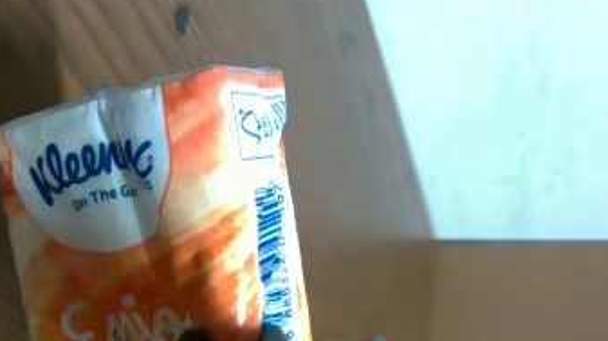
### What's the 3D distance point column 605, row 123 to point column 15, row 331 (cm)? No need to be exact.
66 cm

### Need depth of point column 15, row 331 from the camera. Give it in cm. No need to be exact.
16 cm

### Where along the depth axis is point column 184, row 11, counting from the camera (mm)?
254 mm

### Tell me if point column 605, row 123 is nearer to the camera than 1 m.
yes

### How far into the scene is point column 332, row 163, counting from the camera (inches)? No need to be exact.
18 in

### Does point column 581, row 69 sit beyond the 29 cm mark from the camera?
yes

